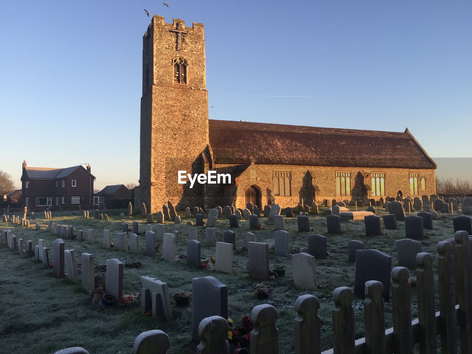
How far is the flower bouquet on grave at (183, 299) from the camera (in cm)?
613.3
